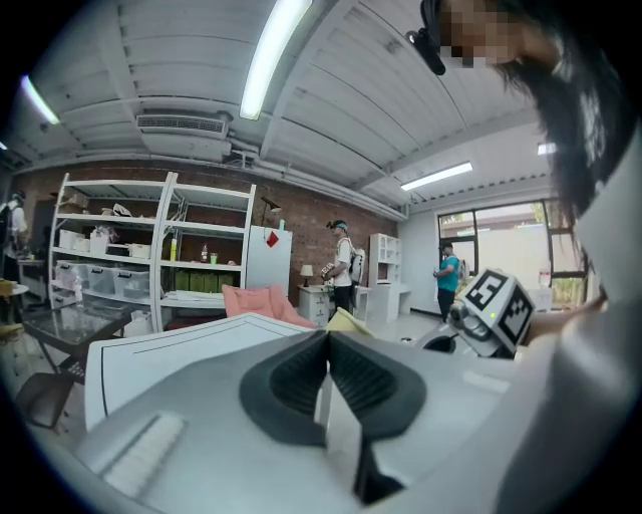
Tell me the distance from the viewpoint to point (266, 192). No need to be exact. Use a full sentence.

From the lens, point (266, 192) is about 245 cm away.

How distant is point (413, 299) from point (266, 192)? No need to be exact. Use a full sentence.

As the crow flies, point (266, 192) to point (413, 299) is 446 cm.

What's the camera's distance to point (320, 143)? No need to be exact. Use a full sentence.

The range from the camera to point (320, 143) is 204 cm.

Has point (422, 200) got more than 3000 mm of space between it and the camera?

yes

